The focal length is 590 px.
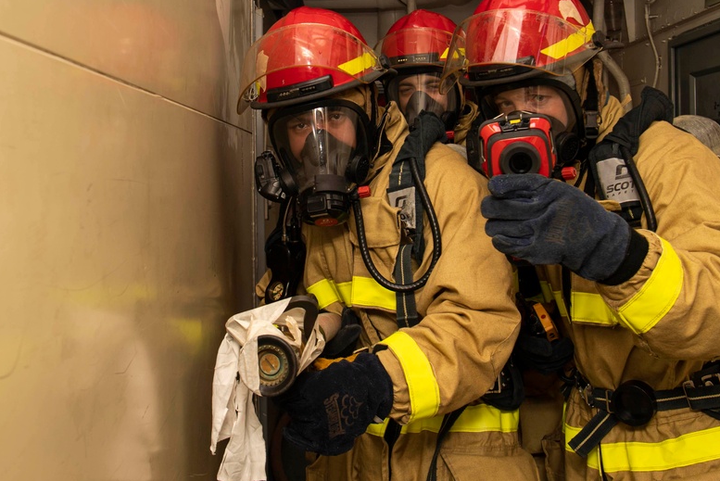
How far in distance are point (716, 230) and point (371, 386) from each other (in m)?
0.83

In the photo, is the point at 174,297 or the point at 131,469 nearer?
the point at 131,469

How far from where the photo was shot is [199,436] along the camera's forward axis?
4.97 ft

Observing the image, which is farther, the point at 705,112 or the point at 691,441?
the point at 705,112

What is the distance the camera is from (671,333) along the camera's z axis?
1.18 metres

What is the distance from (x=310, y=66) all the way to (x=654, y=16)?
3106 mm

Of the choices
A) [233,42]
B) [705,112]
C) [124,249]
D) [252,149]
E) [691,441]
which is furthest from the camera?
[705,112]

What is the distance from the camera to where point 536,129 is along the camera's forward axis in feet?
4.41

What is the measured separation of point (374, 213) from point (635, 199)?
2.26 feet

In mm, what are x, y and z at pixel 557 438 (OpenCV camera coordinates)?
(688, 689, 2053)

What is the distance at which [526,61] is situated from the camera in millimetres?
1617

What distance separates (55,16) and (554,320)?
1.61m

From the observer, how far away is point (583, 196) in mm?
1171

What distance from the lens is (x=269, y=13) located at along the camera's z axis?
431 centimetres

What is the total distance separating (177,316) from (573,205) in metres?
0.86

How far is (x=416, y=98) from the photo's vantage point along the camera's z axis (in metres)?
2.91

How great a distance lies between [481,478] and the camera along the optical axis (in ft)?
5.31

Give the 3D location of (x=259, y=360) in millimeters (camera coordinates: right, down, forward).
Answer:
(-193, 233, 1164)

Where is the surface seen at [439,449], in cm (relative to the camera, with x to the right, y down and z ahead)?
(23, 59, 170)

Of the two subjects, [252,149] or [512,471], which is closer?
[512,471]

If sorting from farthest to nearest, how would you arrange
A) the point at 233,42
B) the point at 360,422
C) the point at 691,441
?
the point at 233,42 > the point at 691,441 > the point at 360,422

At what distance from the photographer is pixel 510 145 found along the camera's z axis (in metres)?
1.35

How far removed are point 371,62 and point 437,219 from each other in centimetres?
60
